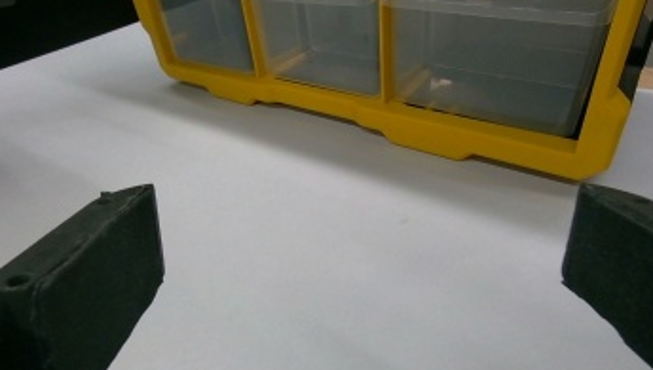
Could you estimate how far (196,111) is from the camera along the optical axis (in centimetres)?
37.0

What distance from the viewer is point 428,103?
272 mm

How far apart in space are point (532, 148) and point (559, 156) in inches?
0.54

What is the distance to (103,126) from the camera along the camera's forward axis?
1.206 feet

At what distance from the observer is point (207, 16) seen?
1.130 ft

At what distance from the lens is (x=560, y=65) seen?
211mm

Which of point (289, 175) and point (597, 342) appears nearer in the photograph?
point (597, 342)

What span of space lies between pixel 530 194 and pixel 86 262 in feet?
0.726

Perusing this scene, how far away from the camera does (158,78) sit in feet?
1.463

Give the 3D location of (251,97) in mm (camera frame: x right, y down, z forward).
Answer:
(-65, -75, 353)

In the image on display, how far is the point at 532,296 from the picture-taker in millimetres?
178

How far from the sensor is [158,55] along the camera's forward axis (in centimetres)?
40.6

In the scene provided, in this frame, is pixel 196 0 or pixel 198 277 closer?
pixel 198 277

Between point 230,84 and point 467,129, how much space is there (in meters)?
0.212

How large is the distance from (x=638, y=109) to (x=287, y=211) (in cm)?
25.3

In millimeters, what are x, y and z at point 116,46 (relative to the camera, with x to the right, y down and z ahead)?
(-299, -198, 576)

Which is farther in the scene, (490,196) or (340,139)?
(340,139)

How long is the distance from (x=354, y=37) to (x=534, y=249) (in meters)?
0.173

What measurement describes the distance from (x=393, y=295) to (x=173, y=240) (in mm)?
129

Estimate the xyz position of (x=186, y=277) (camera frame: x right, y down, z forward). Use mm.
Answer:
(-72, 48, 213)

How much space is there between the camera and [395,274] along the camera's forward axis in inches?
7.76

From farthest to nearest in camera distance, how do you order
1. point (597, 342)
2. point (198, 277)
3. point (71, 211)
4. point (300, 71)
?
point (300, 71) → point (71, 211) → point (198, 277) → point (597, 342)

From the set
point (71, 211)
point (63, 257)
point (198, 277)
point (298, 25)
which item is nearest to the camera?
point (63, 257)
